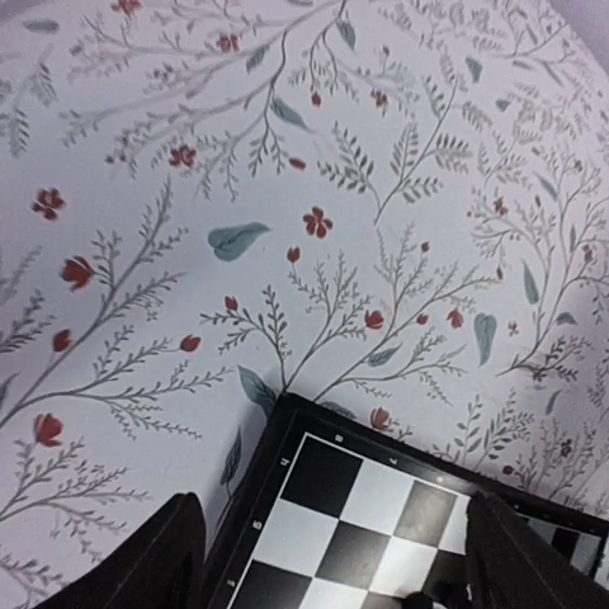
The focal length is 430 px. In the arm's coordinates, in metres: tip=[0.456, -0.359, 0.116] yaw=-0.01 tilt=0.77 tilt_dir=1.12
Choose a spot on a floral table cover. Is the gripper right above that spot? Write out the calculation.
Floral table cover: at (397, 212)
Spot straight below the gripper: (252, 462)
Gap right in the image ≈ 0.086 m
Gap up in the image ≈ 0.138 m
Image right, in the arm's axes = (cos(yaw), sin(yaw)) = (cos(-0.01), sin(-0.01)) = (1.000, -0.010)
Image up, in the arm's axes = (-sin(yaw), cos(yaw)) = (0.010, 1.000)
Move = gap right * image right + gap up * image up = 0.086 * (1.000, -0.010) + 0.138 * (0.010, 1.000) = (0.087, 0.137) m
Goal = tip + move = (0.456, -0.359) + (0.087, 0.137) = (0.543, -0.222) m
Distance to move = sqrt(0.087^2 + 0.137^2) = 0.162 m
Lined up (within 0.02 m)? 0.162 >= 0.02, so no
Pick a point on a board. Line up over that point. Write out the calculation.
Board: at (347, 519)
Spot straight below the gripper: (252, 462)
Gap right in the image ≈ 0.044 m
Gap up in the image ≈ -0.030 m
Image right, in the arm's axes = (cos(yaw), sin(yaw)) = (cos(-0.01), sin(-0.01)) = (1.000, -0.010)
Image up, in the arm's axes = (-sin(yaw), cos(yaw)) = (0.010, 1.000)
Move = gap right * image right + gap up * image up = 0.044 * (1.000, -0.010) + (-0.030) * (0.010, 1.000) = (0.044, -0.030) m
Goal = tip + move = (0.456, -0.359) + (0.044, -0.030) = (0.500, -0.389) m
Distance to move = sqrt(0.044^2 + (-0.030)^2) = 0.053 m
Lined up before moving (within 0.02 m)? 0.053 >= 0.02, so no
